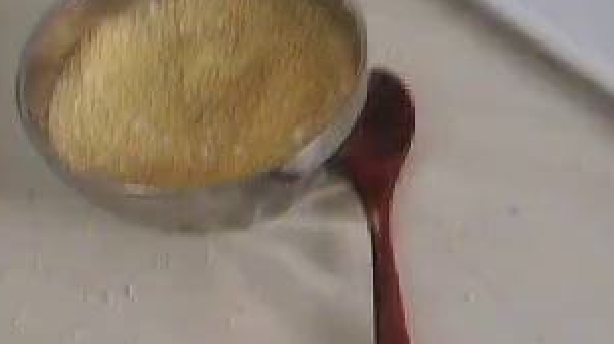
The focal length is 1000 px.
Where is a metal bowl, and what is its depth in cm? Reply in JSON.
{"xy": [250, 197], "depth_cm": 37.1}
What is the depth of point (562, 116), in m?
0.433
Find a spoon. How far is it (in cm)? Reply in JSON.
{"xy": [371, 156], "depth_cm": 41.3}
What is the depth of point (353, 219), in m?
0.415
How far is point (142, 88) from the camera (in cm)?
41.3
